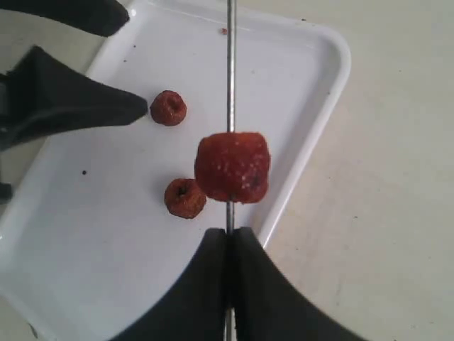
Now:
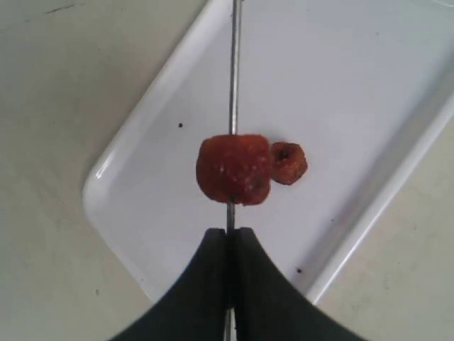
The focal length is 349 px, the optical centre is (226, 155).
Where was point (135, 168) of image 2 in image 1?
[40, 223]
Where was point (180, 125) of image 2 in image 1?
[84, 172]
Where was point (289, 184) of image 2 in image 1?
[191, 217]
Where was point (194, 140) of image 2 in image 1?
[99, 186]
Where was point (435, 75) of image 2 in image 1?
[302, 104]
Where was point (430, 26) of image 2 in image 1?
[295, 62]
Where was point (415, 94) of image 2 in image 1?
[289, 122]
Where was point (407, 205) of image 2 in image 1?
[294, 222]
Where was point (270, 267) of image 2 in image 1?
on the gripper
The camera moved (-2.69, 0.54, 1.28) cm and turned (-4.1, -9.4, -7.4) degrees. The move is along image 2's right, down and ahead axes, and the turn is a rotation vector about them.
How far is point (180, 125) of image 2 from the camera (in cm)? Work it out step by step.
Match in image 1: (84, 172)
Lens distortion: small
Corrected for the turn = (84, 172) rotated by (4.1, 9.4, 7.4) degrees = (148, 133)
Disparity in x = 148 − 180 = -32 px
Pixels from centre = 148 − 226 = -78 px
Depth = (focal length × move right − pixels from centre × move ahead) / disparity = (349 × (-2.69) − (-78) × 1.28) / (-32) = (-938.81 − (-99.84)) / (-32) = -838.97 / (-32) = 26.2 cm
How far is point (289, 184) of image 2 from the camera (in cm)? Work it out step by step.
Match in image 1: (191, 217)
Lens distortion: small
Corrected for the turn = (191, 217) rotated by (4.1, 9.4, 7.4) degrees = (242, 190)
Disparity in x = 242 − 289 = -47 px
Pixels from centre = 242 − 226 = 16 px
Depth = (focal length × move right − pixels from centre × move ahead) / disparity = (349 × (-2.69) − 16 × 1.28) / (-47) = (-938.81 − 20.48) / (-47) = -959.29 / (-47) = 20.4 cm
